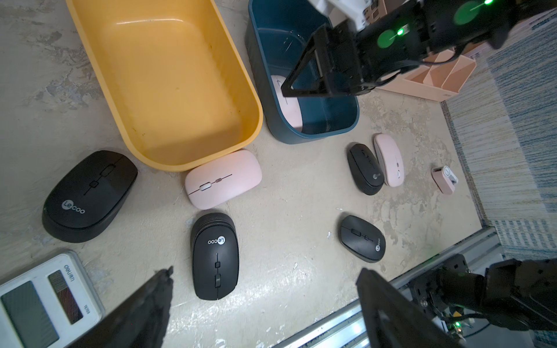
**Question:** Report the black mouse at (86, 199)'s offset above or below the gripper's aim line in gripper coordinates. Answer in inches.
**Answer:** down by 1.2

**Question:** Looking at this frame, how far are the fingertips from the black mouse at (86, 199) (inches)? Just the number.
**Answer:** 8.7

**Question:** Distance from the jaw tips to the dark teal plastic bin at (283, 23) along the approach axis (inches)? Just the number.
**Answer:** 15.4

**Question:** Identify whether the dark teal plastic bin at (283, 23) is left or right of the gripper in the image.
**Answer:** right

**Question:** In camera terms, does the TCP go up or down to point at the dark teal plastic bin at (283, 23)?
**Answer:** up

